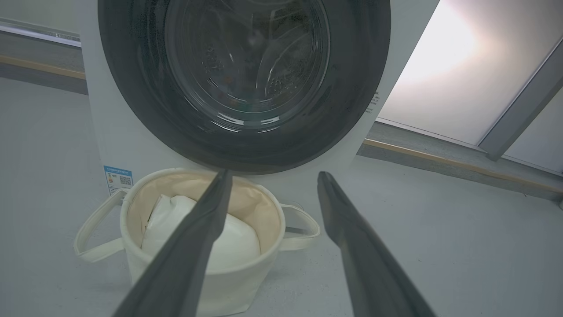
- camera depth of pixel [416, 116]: 1557 mm.
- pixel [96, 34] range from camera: 363 mm.
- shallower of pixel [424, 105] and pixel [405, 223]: Pixel [405, 223].
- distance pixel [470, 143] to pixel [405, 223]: 1472 mm.
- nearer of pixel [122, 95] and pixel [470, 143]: Pixel [122, 95].
